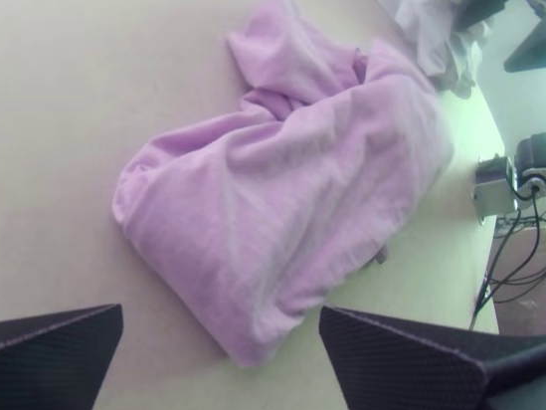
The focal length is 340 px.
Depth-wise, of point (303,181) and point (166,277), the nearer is point (166,277).
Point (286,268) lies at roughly 17.1 centimeters from the camera.
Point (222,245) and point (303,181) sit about 5.9 centimeters from each other.
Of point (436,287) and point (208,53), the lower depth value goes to point (208,53).
